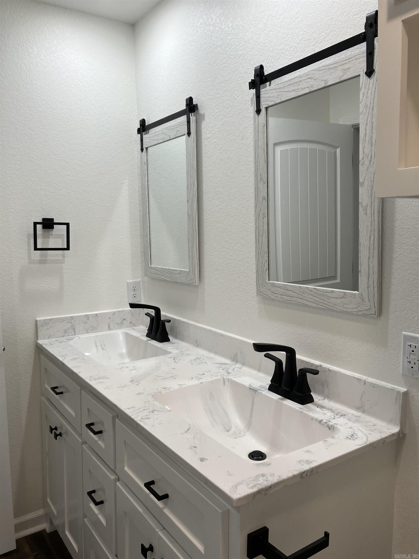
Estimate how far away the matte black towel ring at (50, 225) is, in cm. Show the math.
Edges: (33, 234), (69, 234)
Actual span ≈ 16.9 cm
Span in pixels = 69 − 33 = 36 px
Focal length ≈ 450 px
Depth = focal length × actual span ÷ span in pixels = 450 × 16.9 ÷ 36 = 211.2 cm
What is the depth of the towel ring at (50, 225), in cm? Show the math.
Edges: (33, 234), (69, 234)
Actual span ≈ 16.9 cm
Span in pixels = 69 − 33 = 36 px
Depth = focal length × actual span ÷ span in pixels = 450 × 16.9 ÷ 36 = 211.2 cm
